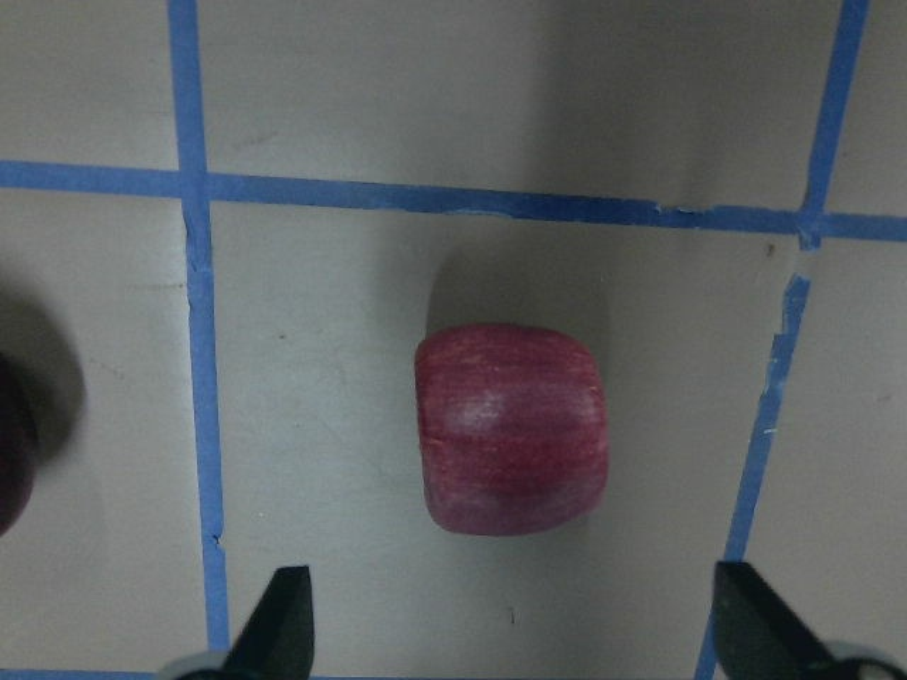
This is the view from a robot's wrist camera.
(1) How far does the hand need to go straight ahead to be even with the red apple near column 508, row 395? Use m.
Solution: 0.056
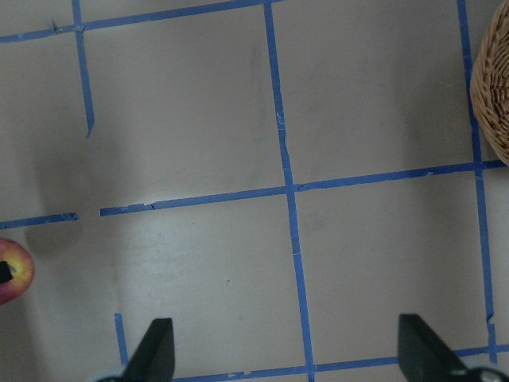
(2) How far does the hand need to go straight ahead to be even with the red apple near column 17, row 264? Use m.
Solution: 0.257
